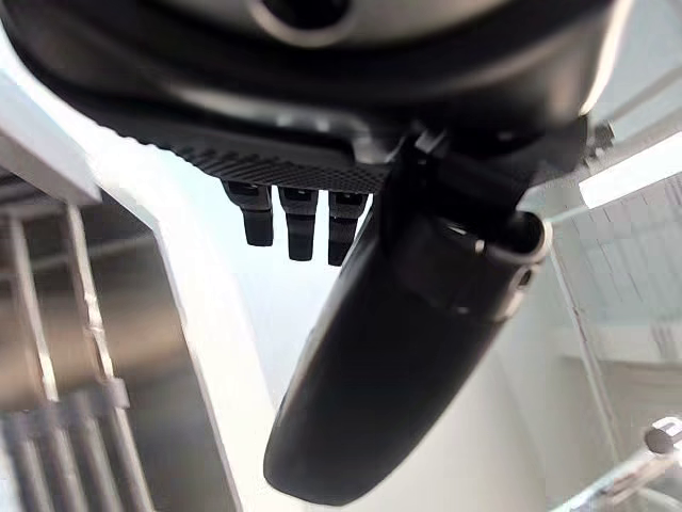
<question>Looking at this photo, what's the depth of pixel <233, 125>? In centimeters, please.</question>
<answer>5.3 centimeters</answer>
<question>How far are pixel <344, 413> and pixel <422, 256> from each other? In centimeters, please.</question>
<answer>4.0 centimeters</answer>
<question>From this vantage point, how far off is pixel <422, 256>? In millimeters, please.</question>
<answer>56 millimeters</answer>
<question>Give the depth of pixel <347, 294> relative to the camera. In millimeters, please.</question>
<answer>64 millimeters</answer>
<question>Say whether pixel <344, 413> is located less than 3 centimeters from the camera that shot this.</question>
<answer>no</answer>
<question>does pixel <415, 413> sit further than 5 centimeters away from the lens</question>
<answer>yes</answer>
